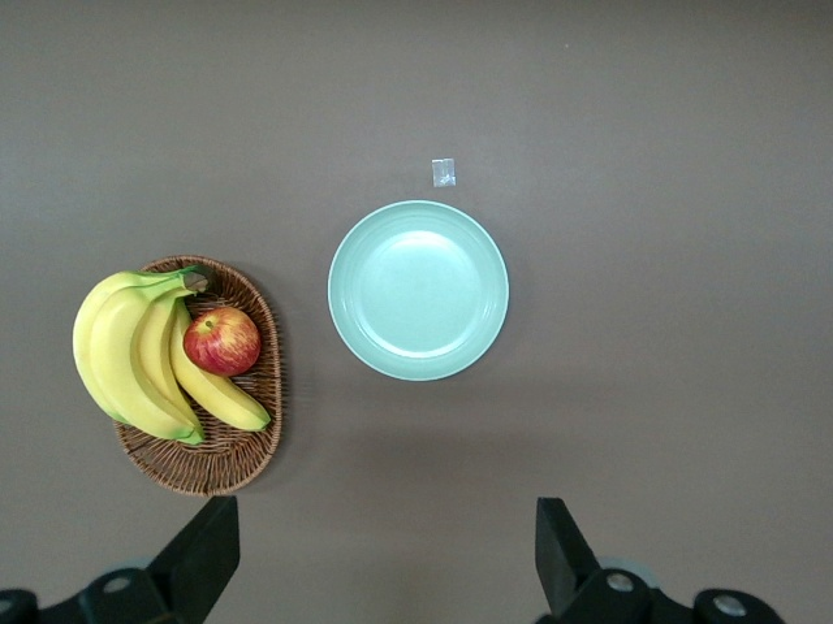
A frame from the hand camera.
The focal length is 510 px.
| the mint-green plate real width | 19.8 cm |
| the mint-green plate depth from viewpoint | 56.8 cm |
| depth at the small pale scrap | 55.9 cm |
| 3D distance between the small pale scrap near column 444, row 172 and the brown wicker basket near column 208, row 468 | 44.2 cm |
